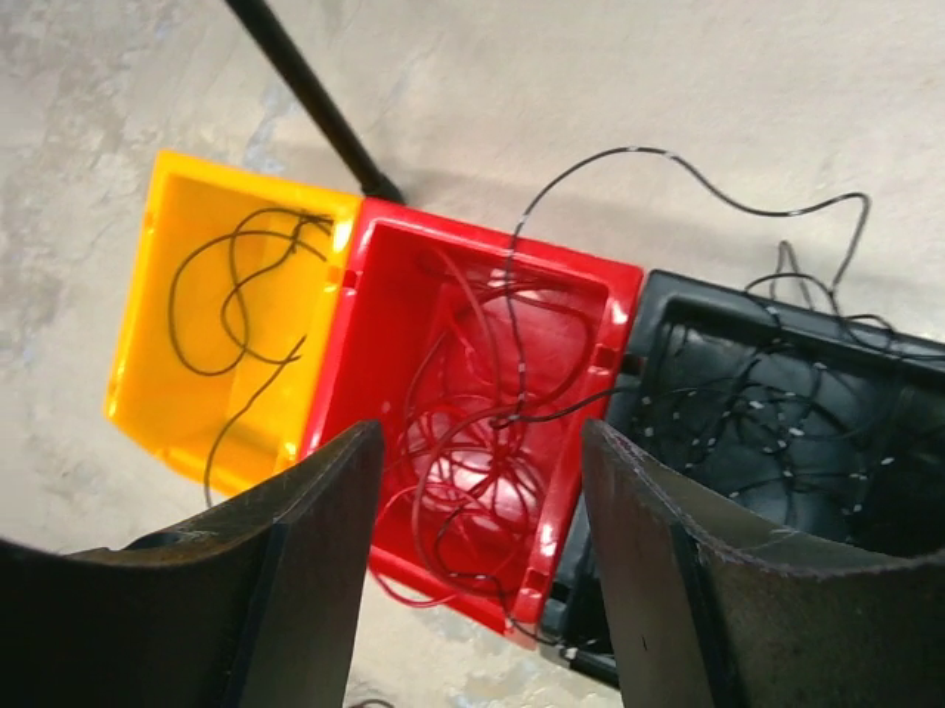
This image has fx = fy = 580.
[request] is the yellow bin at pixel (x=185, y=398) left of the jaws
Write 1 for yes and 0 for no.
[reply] 1
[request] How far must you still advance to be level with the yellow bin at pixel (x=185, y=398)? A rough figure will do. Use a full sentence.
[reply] The gripper's remaining advance to be level with the yellow bin at pixel (x=185, y=398) is 0.11 m.
